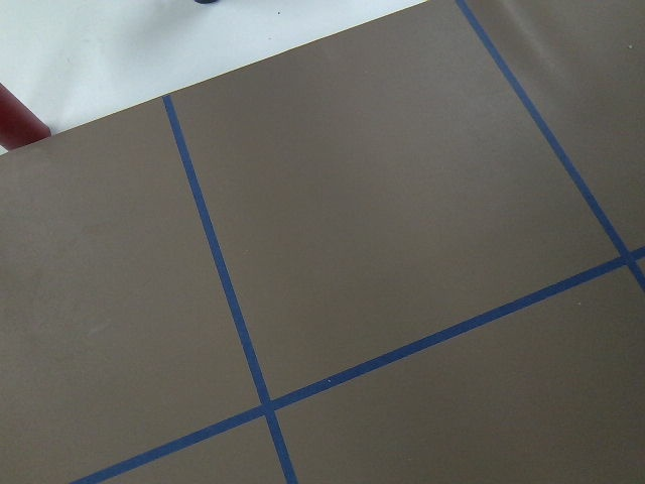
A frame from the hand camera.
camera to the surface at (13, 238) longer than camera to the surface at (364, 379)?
Yes
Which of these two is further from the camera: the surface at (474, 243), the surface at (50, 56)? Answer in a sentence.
Between the surface at (474, 243) and the surface at (50, 56), the one lying at greater depth is the surface at (50, 56).
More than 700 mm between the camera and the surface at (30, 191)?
No
